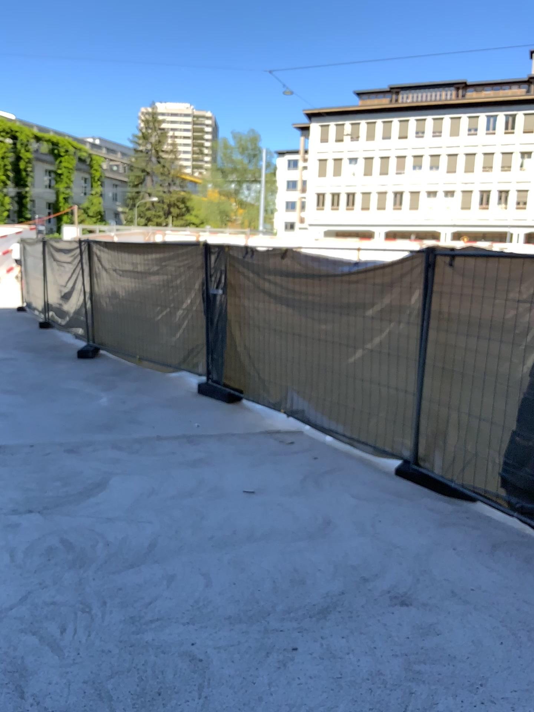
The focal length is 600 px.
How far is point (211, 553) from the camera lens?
338 centimetres

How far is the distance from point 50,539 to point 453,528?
251 cm

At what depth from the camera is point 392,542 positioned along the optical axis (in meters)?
3.63

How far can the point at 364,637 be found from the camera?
8.63ft

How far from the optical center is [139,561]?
128 inches

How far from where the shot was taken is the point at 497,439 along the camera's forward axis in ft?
14.6

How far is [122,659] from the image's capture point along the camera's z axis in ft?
7.89

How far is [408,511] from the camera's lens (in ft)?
13.6

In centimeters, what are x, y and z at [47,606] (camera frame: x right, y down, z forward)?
(-102, 117, 277)

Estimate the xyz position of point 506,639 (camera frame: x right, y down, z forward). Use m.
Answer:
(1.06, 1.27, 2.66)

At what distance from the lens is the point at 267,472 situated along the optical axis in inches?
193

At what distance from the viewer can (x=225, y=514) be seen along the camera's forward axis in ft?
13.0

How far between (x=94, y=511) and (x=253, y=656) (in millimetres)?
1834

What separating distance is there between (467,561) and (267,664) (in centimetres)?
152

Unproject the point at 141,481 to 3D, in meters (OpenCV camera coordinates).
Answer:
(-0.96, 0.97, 4.57)
